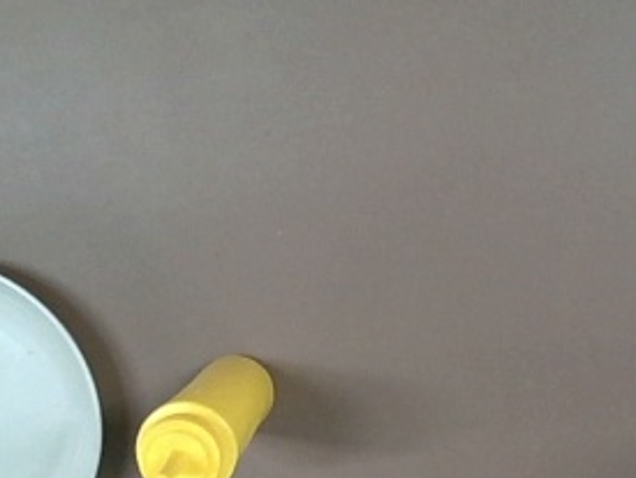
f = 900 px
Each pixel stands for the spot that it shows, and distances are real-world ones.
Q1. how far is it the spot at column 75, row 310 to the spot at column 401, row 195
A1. 0.212 meters

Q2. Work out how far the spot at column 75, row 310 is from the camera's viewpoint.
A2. 0.564 meters

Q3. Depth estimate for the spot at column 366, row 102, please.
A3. 0.531 meters

